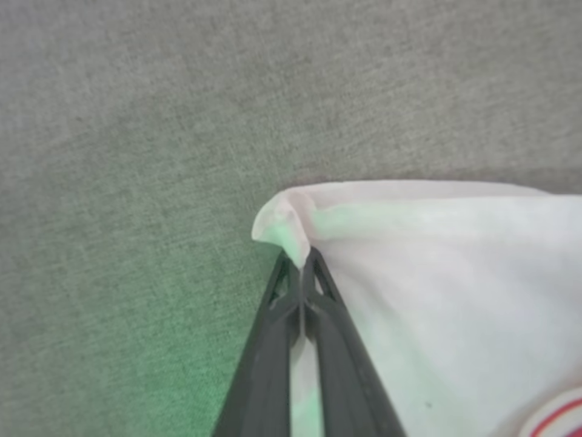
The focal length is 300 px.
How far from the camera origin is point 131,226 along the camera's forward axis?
115 millimetres

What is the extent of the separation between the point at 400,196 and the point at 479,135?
0.154ft

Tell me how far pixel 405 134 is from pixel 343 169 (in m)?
0.03

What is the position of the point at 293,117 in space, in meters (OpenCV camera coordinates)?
(0.001, -0.038, 0.112)

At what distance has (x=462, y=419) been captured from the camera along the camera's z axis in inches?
3.90

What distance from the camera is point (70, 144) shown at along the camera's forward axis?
112 millimetres

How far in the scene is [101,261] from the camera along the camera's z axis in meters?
0.12

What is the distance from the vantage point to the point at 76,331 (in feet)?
0.39

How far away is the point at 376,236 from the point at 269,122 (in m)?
0.06

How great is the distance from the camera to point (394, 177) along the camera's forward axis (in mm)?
114

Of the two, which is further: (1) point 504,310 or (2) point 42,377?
(2) point 42,377

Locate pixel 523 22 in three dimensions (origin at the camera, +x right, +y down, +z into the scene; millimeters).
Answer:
(94, -80, 111)

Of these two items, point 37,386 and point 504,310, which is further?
point 37,386

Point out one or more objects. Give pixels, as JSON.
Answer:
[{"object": "white sleeve", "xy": [493, 292]}]

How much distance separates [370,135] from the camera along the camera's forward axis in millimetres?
113

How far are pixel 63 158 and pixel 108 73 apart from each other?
0.118ft

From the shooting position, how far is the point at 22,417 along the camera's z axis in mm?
124
